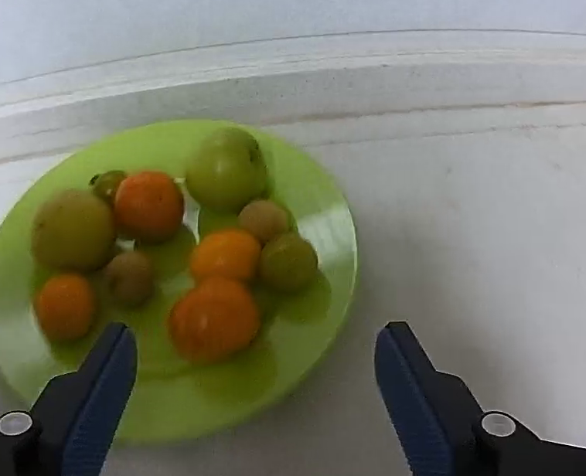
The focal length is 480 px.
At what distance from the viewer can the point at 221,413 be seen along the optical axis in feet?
0.647

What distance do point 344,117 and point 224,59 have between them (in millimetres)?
101

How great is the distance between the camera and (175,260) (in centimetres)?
26.8

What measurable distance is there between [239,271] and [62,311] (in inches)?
3.65

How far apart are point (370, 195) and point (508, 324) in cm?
12.0

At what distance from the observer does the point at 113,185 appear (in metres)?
0.273

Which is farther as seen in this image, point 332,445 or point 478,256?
point 478,256

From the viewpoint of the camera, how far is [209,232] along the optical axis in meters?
0.280

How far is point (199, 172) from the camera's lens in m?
0.261

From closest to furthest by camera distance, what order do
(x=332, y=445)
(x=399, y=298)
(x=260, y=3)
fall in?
1. (x=332, y=445)
2. (x=399, y=298)
3. (x=260, y=3)

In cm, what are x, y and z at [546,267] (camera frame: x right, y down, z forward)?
(15.5, 2.0, 26.2)

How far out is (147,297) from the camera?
245 mm

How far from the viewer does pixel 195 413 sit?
19.7 centimetres

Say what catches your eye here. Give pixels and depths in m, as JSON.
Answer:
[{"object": "orange", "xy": [212, 317], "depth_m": 0.202}]

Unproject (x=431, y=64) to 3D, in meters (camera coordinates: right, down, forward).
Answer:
(0.105, -0.127, 0.328)

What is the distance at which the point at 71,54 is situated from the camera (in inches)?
11.74

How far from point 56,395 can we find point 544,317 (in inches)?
9.72

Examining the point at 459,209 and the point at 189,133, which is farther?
the point at 189,133
